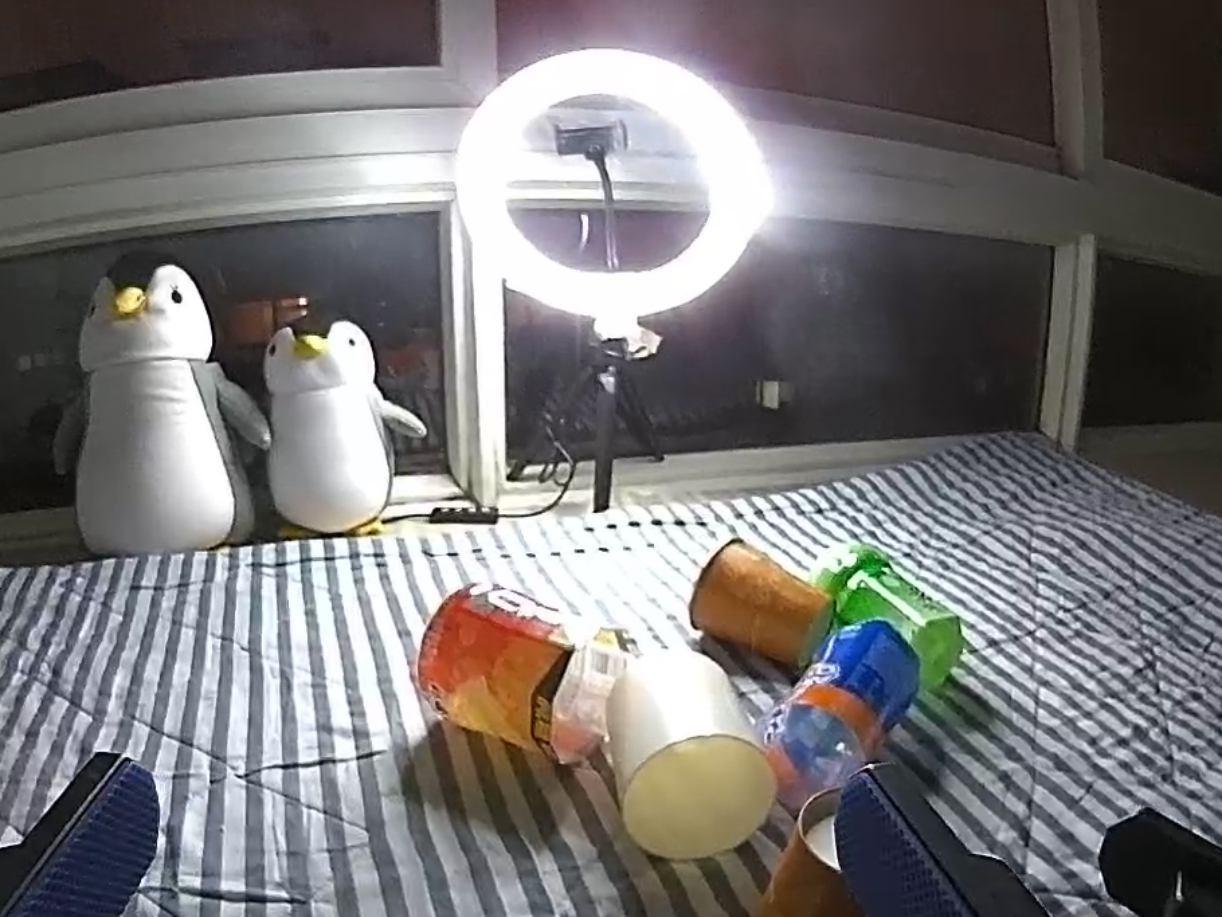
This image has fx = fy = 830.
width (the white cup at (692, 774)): 66 millimetres
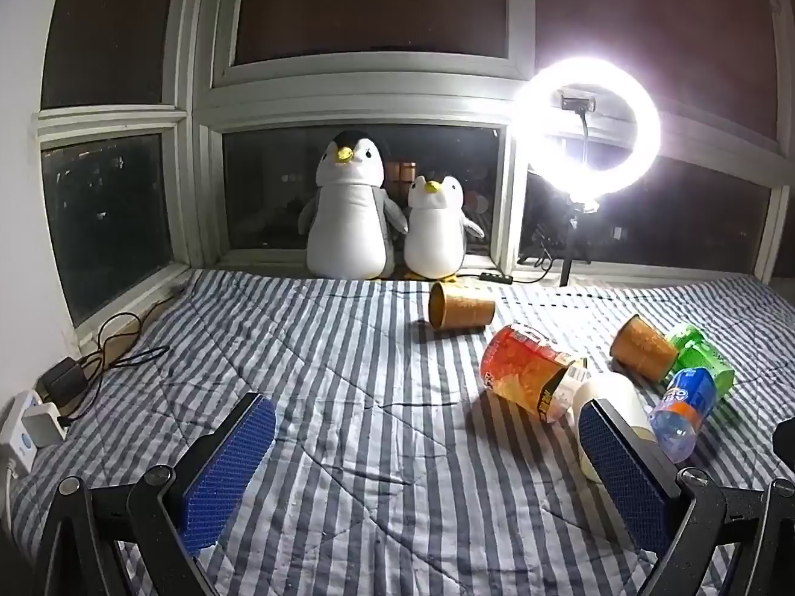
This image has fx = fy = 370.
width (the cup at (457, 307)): 63 millimetres
